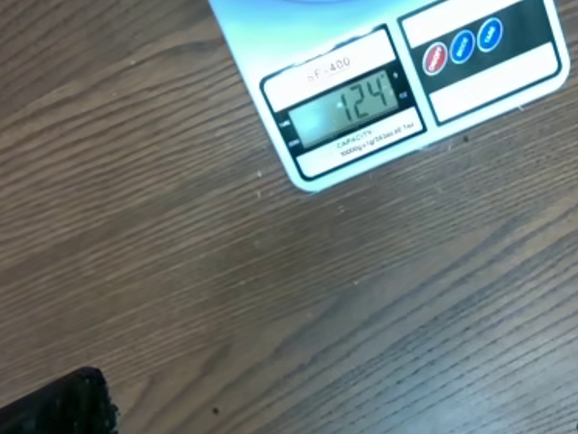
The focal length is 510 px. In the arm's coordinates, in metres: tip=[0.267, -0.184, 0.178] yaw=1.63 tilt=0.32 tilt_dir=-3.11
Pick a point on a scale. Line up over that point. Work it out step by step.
Scale: pixel (482, 86)
Where the gripper would land: (356, 233)
Offset right in the image ≈ 0.063 m
Offset up in the image ≈ 0.078 m
Image right, in the arm's axes = (cos(yaw), sin(yaw)) = (cos(1.63), sin(1.63)) = (-0.059, 0.998)
Image up, in the arm's axes = (-sin(yaw), cos(yaw)) = (-0.998, -0.059)
Move = offset right × image right + offset up × image up = 0.063 × (-0.059, 0.998) + 0.078 × (-0.998, -0.059) = (-0.082, 0.058) m
New position = tip + move = (0.267, -0.184) + (-0.082, 0.058) = (0.185, -0.126) m
Distance to move = √((-0.082)² + 0.058²) = 0.100 m
Lined up before the move (within 0.02 m)? 0.100 ≥ 0.02, so no
